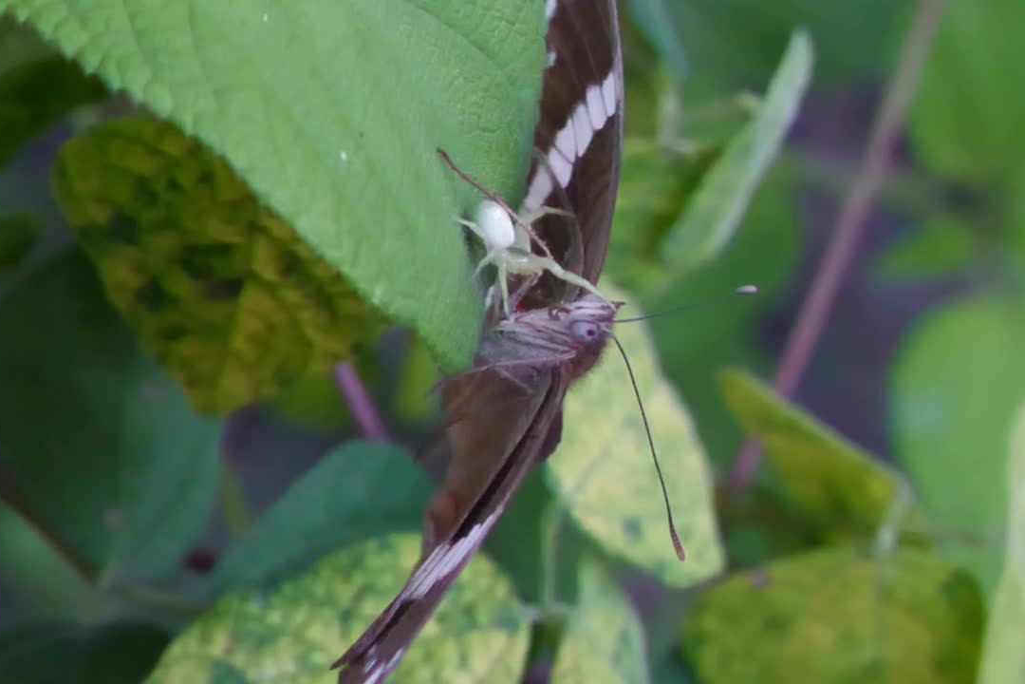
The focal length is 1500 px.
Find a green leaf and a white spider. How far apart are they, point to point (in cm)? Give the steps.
Green leaf: pixel (203, 264), depth ≈ 9.6 cm
White spider: pixel (516, 250), depth ≈ 10.4 cm
Offset in the image plane ≈ 2.0 cm
Depth offset = 10.4 - 9.6 = 0.8 cm
Total distance = √(offset in the image plane² + depth offset²) = √(2.0² + 0.8²) = 2.2 cm
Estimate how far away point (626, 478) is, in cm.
11.3
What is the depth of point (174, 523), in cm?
11.5
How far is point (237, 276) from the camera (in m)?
0.096
